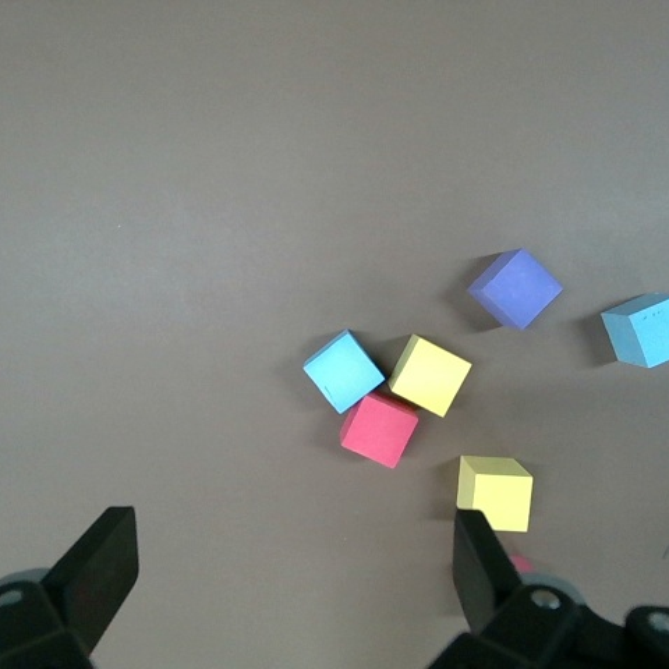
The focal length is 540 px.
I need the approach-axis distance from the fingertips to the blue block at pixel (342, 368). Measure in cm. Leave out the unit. 39
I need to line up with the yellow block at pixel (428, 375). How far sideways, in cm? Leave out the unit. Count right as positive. +11
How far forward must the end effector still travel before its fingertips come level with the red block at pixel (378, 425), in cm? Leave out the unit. 39
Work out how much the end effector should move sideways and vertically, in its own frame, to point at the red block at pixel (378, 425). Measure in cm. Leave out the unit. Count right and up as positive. (+6, -6)
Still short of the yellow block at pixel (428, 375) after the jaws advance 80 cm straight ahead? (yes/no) no
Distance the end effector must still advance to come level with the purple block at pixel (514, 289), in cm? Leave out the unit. 39
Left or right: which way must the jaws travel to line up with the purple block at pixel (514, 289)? right
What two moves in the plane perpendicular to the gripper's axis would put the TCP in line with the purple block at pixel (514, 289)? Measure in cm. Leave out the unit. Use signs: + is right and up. (+20, +8)
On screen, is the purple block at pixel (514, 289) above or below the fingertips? above
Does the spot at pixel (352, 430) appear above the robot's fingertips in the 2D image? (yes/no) yes
